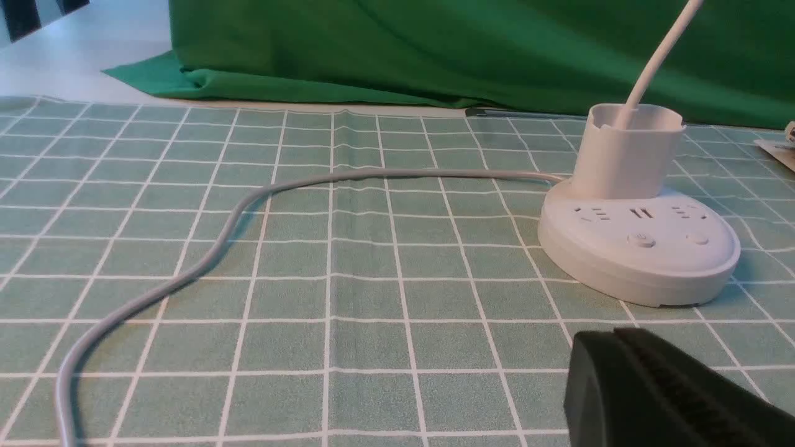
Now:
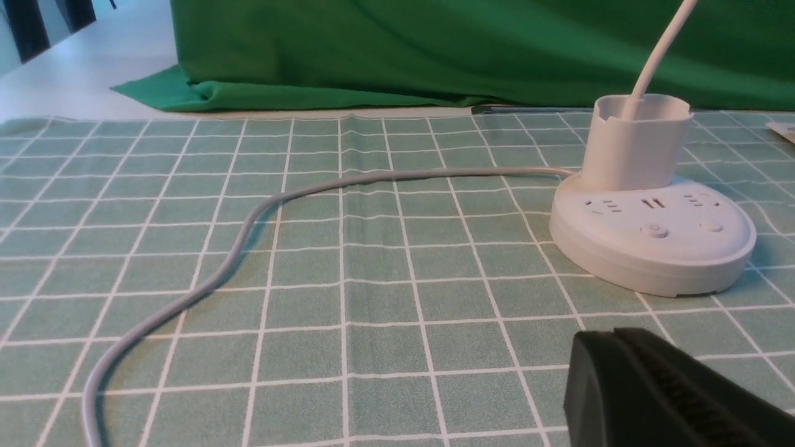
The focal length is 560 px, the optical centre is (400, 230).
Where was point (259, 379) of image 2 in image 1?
[240, 368]
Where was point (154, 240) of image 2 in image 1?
[139, 225]
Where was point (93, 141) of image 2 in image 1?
[81, 122]
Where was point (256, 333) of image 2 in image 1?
[238, 322]
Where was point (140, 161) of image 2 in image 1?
[129, 145]
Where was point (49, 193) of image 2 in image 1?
[34, 172]
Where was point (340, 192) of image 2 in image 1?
[331, 187]
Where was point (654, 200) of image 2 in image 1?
[643, 210]
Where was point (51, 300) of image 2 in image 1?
[31, 280]
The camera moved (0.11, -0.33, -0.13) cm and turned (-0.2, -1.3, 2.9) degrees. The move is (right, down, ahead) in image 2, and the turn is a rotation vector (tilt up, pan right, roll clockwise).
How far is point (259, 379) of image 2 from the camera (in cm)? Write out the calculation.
In image 1: (240, 368)
Lens distortion: small
With the camera's turn undone = (240, 368) rotated by (0.2, 1.3, -2.9) degrees = (261, 373)
Disparity in y = 373 - 379 = -6 px, too small to triangulate
Depth by eye ~ 30.4 cm
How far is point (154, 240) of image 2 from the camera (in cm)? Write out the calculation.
In image 1: (139, 225)
Lens distortion: small
With the camera's turn undone = (139, 225) rotated by (0.2, 1.3, -2.9) degrees = (154, 236)
Disparity in y = 236 - 240 = -4 px, too small to triangulate
Depth by eye ~ 40.7 cm
